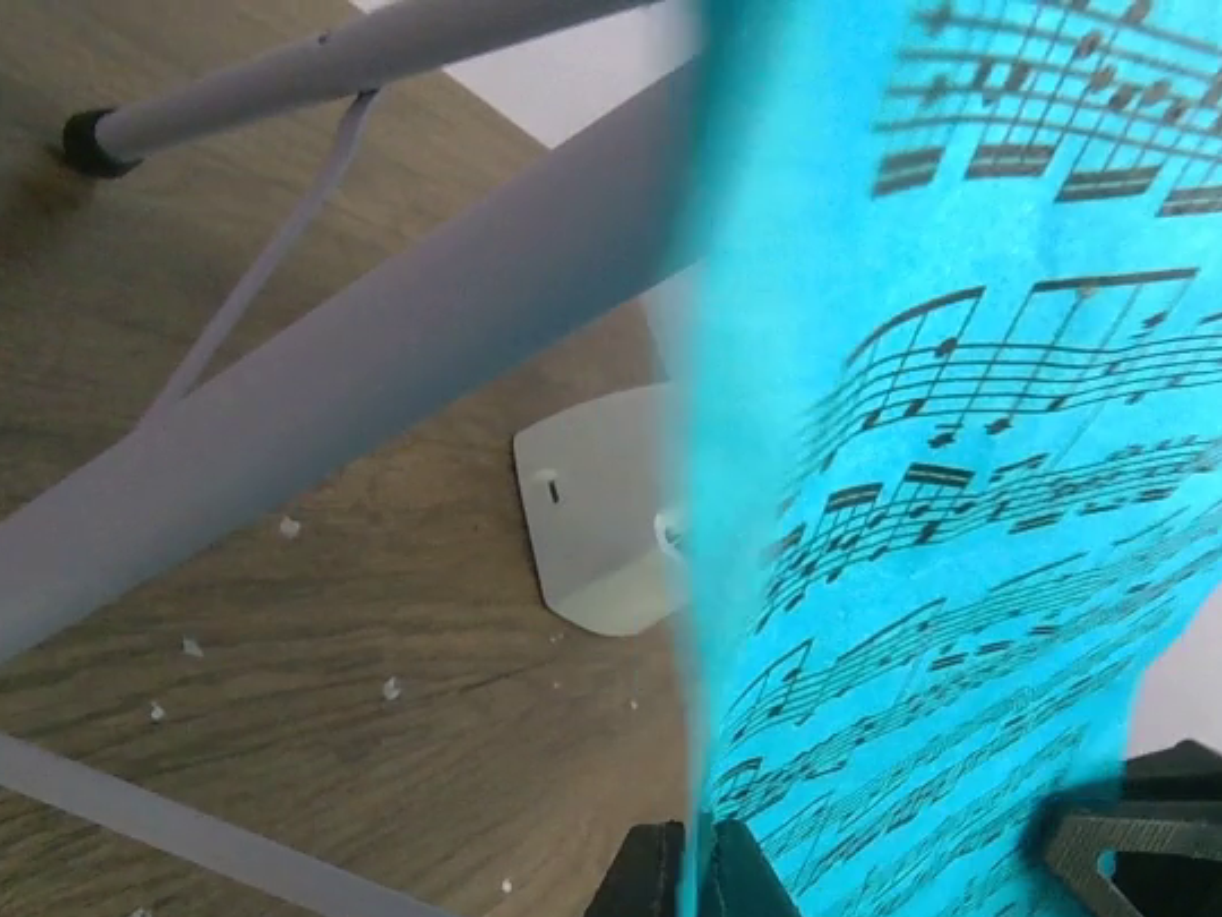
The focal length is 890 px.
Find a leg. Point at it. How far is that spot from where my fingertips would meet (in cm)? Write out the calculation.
Where the fingertips would meet: pixel (689, 874), depth ≈ 9.5 cm
Leg: pixel (566, 243), depth ≈ 10.4 cm
Forward = object depth − fingertip depth = 10.4 − 9.5 = 0.9 cm
Right of the fingertips ≈ -1.4 cm
Down from the fingertips ≈ -7.1 cm
Straight-line distance = √(forward² + right² + down²) = √(0.9² + (-1.4)² + (-7.1)²) = 7.3 cm
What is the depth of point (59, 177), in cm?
27.7
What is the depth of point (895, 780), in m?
0.163
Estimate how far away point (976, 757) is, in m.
0.183
